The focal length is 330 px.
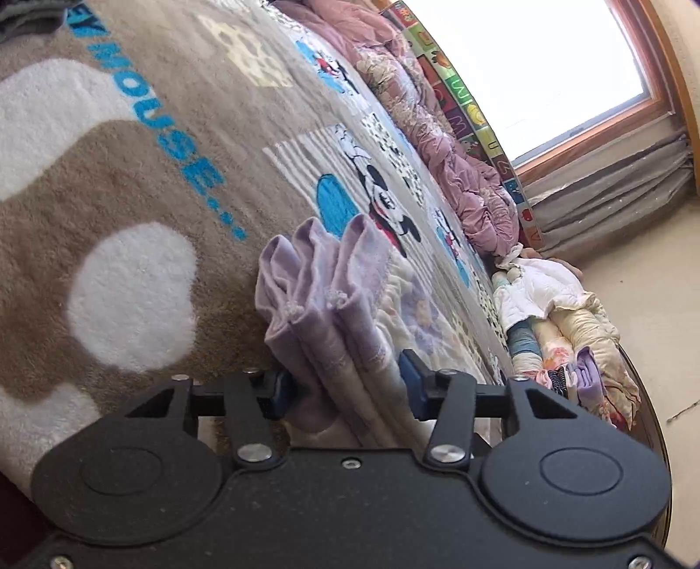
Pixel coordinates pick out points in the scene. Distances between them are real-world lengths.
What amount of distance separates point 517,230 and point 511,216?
0.277 feet

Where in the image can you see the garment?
[315, 279]

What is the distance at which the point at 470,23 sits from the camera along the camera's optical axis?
1268 mm

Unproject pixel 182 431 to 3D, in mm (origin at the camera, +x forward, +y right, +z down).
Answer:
(62, -39, 34)

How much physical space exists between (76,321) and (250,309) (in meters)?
0.10

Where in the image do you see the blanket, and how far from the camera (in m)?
(131, 174), 0.137 m

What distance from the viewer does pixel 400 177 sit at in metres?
0.74

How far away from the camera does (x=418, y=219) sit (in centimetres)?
68.1

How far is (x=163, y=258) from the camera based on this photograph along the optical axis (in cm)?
14.1

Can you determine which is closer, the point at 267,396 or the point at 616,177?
the point at 267,396

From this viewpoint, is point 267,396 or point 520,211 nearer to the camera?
point 267,396

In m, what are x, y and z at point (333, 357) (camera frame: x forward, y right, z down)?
(0.119, -0.007, 0.028)

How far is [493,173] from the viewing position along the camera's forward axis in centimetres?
160.9

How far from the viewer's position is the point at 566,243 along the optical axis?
1783mm

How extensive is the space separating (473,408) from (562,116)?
85.16 inches

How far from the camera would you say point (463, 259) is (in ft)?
3.25

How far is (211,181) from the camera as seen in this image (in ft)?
0.63

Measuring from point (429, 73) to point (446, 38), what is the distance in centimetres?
25.1

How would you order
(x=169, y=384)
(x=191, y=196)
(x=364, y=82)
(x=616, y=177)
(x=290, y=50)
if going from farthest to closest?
(x=616, y=177)
(x=364, y=82)
(x=290, y=50)
(x=191, y=196)
(x=169, y=384)
